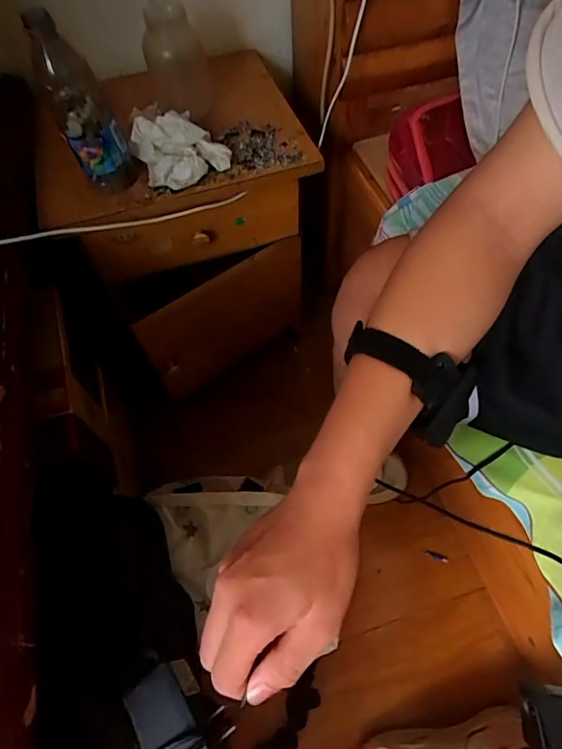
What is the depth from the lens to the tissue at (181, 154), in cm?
57.5
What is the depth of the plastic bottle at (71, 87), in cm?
49.5
